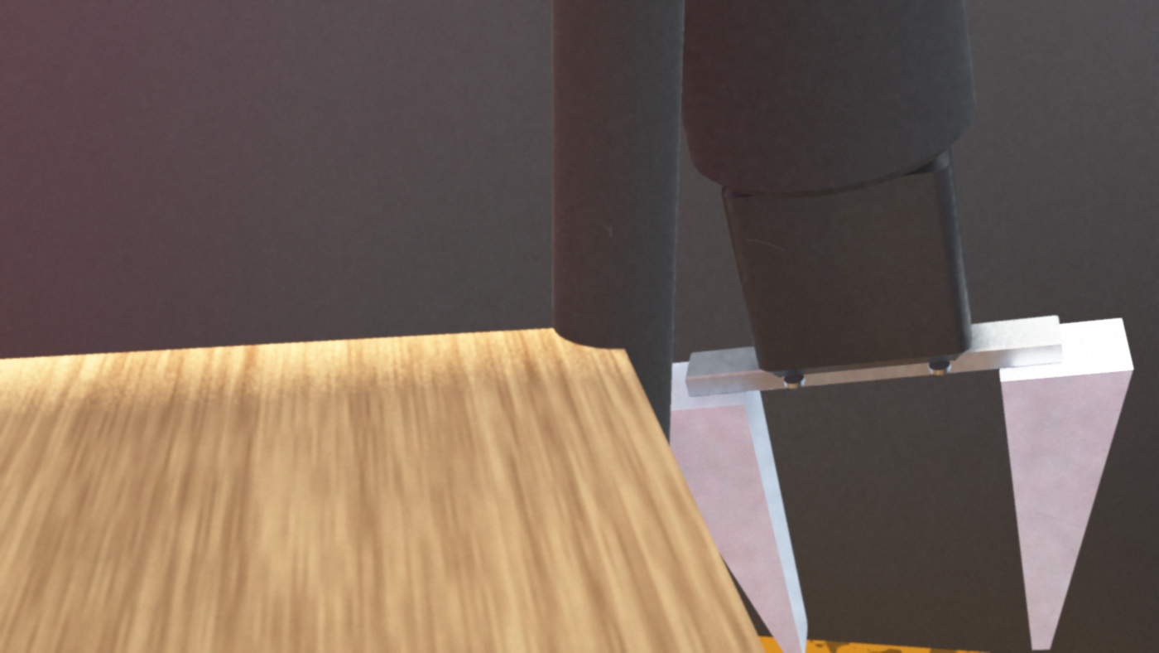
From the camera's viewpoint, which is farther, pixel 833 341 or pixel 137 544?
pixel 833 341

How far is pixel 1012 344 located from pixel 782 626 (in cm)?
10.6

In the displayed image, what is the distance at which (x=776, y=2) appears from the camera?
27.3 cm

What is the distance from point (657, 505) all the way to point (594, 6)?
0.260 feet

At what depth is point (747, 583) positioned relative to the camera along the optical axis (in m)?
0.382

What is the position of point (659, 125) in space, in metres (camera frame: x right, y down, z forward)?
(0.013, -0.032, 0.230)

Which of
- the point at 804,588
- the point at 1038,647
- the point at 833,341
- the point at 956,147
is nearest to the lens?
the point at 833,341

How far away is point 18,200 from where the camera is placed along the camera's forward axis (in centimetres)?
56.9

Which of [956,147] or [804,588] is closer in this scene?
[956,147]

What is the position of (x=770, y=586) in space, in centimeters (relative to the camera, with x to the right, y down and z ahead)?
(5.1, 6.9, 38.1)

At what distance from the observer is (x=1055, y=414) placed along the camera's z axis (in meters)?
0.334

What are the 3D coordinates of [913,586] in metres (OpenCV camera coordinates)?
(0.138, 0.107, 0.590)

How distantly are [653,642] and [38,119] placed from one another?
46.2 cm

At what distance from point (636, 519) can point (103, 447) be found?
80mm

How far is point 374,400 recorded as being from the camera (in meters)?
0.224

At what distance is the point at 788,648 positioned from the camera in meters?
0.393

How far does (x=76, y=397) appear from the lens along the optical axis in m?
0.225

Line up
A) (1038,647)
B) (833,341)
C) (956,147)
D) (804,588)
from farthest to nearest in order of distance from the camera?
(804,588) → (956,147) → (1038,647) → (833,341)

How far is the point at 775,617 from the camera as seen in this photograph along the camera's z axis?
38.7cm

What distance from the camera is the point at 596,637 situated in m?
0.166

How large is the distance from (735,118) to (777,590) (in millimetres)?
146

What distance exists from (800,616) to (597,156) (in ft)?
0.679
